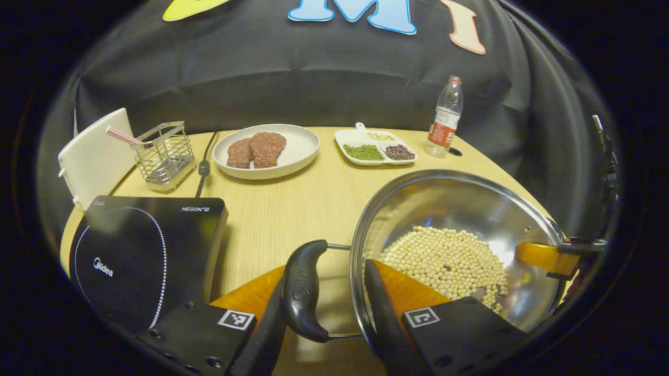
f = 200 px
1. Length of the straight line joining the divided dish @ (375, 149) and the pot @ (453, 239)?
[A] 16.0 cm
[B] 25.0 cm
[B] 25.0 cm
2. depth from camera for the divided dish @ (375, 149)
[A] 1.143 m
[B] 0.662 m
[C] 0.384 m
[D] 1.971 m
[C] 0.384 m
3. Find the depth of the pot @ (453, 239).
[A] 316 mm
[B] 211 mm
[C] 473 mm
[B] 211 mm
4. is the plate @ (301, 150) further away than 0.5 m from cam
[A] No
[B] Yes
[A] No
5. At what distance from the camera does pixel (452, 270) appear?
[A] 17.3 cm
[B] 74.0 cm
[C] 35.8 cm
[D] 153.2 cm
[A] 17.3 cm
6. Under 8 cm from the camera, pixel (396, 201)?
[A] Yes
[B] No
[B] No
